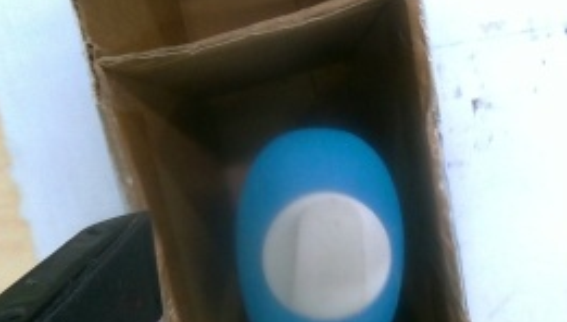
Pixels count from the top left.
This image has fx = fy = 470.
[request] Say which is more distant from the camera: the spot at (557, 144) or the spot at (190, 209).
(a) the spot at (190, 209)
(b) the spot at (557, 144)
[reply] b
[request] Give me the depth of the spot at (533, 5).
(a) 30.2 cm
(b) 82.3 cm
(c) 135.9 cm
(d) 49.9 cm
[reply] a
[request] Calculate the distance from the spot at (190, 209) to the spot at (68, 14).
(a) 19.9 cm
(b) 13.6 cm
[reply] a
